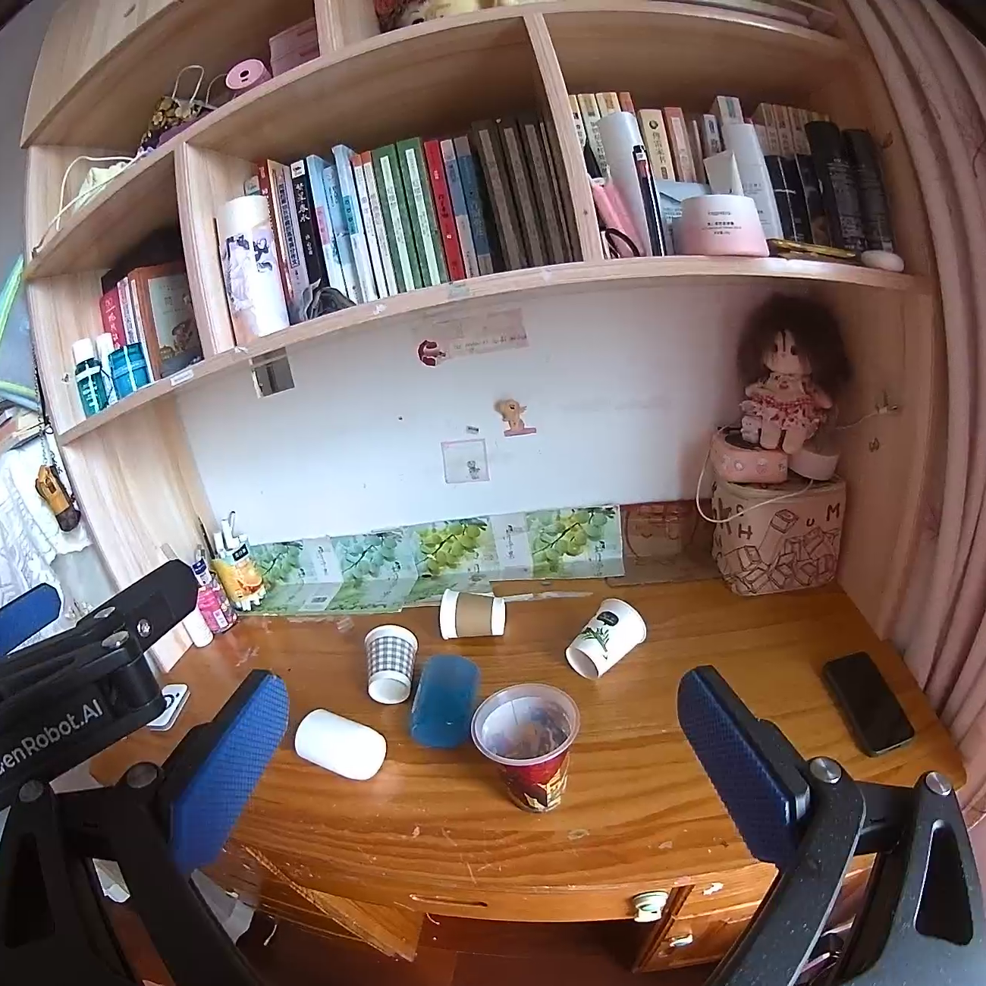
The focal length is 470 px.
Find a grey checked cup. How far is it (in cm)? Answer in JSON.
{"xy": [389, 662], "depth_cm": 55.5}
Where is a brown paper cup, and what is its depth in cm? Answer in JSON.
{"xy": [472, 613], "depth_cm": 63.5}
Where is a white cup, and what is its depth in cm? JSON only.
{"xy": [340, 744], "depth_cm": 44.6}
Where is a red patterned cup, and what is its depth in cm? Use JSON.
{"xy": [528, 744], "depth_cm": 41.6}
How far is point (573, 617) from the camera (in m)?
0.667
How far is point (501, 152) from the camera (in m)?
0.396
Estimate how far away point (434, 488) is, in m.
0.770
